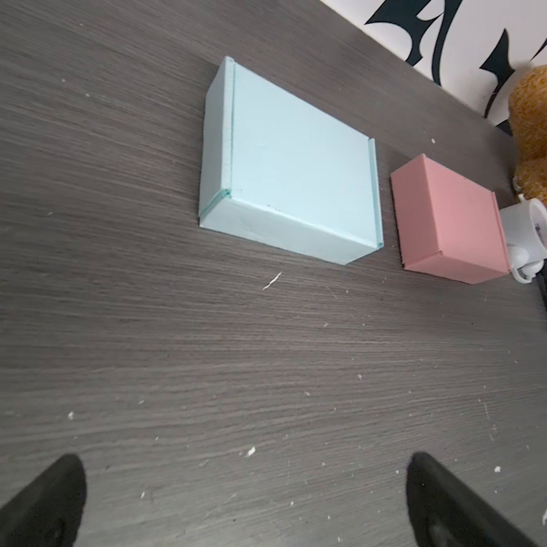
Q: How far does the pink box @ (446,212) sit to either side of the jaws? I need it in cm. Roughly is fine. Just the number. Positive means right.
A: 22
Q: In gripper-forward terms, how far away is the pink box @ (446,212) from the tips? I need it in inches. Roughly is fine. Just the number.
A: 11
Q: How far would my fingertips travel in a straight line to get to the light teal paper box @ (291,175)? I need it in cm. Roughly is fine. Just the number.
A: 20
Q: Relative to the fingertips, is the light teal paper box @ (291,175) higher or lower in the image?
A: higher
